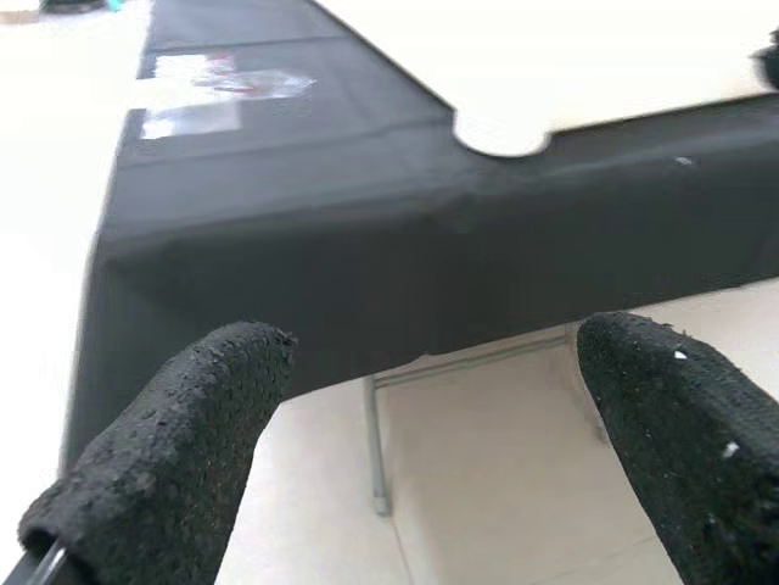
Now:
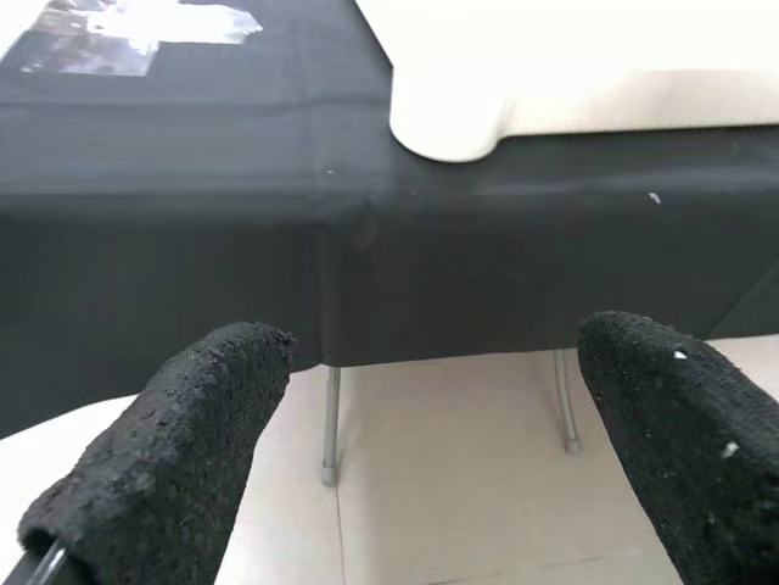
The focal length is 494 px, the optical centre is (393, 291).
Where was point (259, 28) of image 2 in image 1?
[314, 81]
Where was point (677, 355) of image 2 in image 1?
on the gripper
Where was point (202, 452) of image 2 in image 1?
on the gripper
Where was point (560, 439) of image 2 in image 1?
[591, 429]
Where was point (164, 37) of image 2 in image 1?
[242, 99]
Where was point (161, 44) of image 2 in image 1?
[242, 105]
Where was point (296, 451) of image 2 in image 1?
[345, 488]
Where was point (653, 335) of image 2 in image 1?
on the gripper
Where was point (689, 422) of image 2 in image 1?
on the gripper
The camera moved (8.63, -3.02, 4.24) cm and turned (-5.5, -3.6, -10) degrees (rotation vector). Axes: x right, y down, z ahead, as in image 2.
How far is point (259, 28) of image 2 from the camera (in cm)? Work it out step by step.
Match in image 1: (314, 81)
Lens distortion: small
With the camera's turn undone = (314, 81) rotated by (5.5, 3.6, 10) degrees = (386, 16)
Disparity in x = 386 − 259 = 127 px
Pixels from centre = 386 − 393 = -7 px
Depth = (focal length × move right − pixels from centre × move ahead) / disparity = (494 × 8.63 − (-7) × 4.24) / 127 = (4263.22 − (-29.68)) / 127 = 4292.9 / 127 = 33.8 cm
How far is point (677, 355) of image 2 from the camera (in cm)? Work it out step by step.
Match in image 1: it moves with the camera, so can't triangulate
Estimated depth ≈ 7.4 cm
